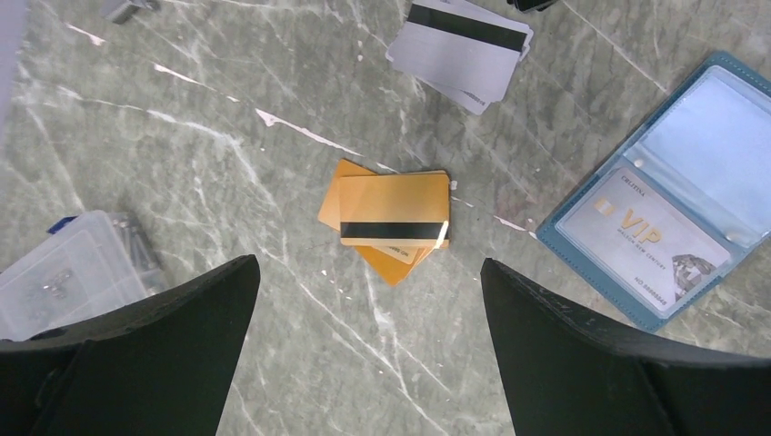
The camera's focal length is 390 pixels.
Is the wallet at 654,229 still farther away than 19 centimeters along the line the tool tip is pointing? Nope
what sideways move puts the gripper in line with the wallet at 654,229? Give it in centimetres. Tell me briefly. Should be 18.1 centimeters right.
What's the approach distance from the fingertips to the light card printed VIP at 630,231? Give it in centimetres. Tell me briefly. About 7.8 centimeters along the axis.
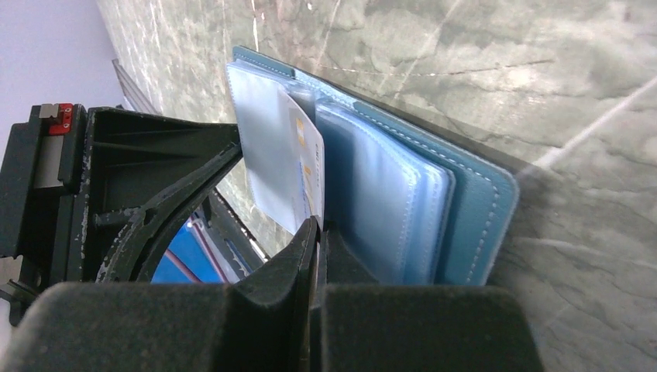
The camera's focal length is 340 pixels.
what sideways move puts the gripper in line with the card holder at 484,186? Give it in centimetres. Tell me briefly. Should be 4.4 centimeters right.
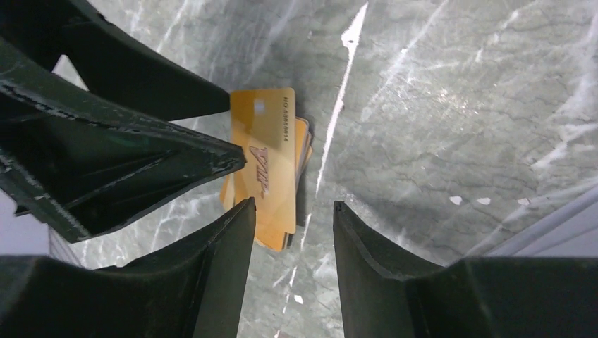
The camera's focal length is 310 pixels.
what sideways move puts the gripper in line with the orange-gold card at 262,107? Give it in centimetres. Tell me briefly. Should be 2.0 centimeters left.
